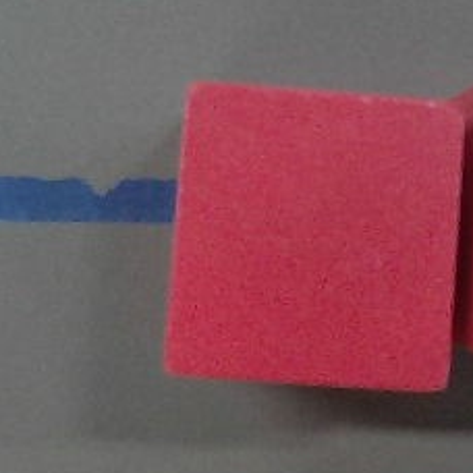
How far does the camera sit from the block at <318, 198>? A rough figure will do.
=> approximately 17 cm
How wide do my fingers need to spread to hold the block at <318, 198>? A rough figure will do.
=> approximately 5 cm
